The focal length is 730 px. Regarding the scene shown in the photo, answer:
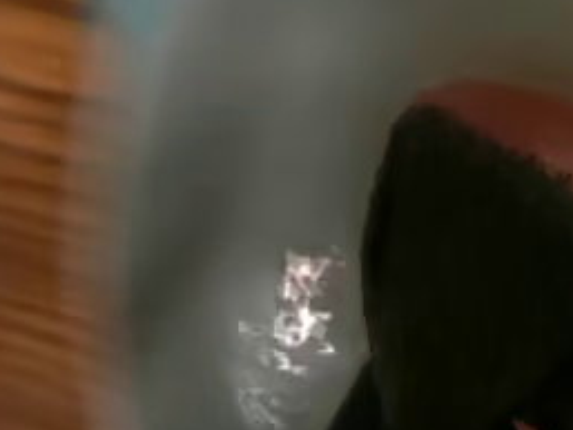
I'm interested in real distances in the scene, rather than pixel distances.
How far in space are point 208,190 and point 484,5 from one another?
45mm

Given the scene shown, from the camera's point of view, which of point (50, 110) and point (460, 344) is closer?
point (460, 344)

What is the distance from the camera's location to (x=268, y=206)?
0.328 feet

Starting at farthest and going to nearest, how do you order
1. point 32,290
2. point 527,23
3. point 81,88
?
1. point 32,290
2. point 81,88
3. point 527,23

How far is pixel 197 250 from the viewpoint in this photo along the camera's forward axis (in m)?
0.107

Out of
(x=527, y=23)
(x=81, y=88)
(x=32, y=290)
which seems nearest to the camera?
(x=527, y=23)

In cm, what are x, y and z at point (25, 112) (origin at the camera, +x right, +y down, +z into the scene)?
(-3.5, -1.4, 10.6)

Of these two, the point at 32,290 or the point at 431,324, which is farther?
the point at 32,290

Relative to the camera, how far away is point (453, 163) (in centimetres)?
8.3

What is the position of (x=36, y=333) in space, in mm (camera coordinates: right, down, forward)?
(-39, 19, 127)

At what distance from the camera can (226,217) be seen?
0.338ft

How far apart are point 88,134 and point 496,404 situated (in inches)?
2.52

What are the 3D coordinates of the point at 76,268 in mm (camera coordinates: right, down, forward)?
(-30, 8, 117)

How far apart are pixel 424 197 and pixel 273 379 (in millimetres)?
41

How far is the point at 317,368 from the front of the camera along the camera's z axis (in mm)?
107

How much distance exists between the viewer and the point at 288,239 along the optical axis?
101mm

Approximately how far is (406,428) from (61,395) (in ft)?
0.246

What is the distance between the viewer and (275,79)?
0.091m

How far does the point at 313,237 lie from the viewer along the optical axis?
100 millimetres

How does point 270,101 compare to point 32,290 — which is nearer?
point 270,101

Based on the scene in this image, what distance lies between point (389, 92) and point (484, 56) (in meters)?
0.013

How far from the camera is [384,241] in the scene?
3.45 inches
